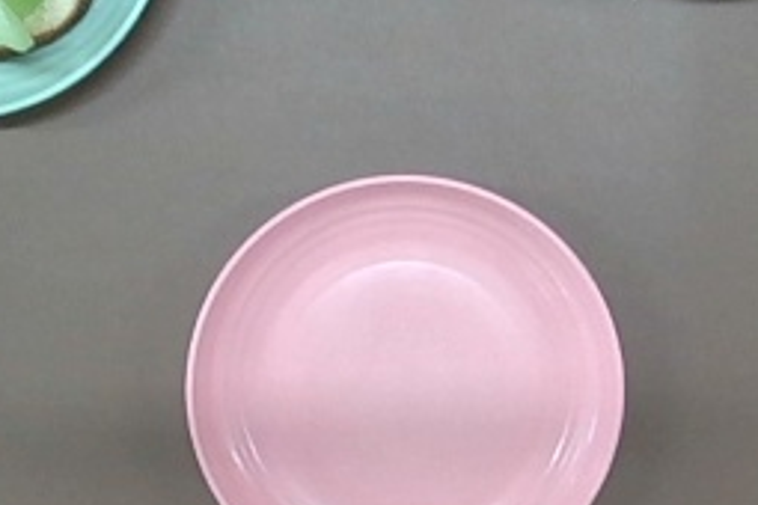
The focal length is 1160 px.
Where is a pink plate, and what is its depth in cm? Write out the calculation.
Location: (402, 384)
Opposite edges: (185, 390), (625, 390)
Size in pixels = 625 − 185 = 440 px
True size ≈ 20.0 cm
Depth = focal length × true size ÷ size in pixels = 1160 × 20.0 ÷ 440 = 52.7 cm
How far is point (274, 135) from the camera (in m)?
0.53
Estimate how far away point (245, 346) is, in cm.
53.1
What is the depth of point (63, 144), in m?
0.53
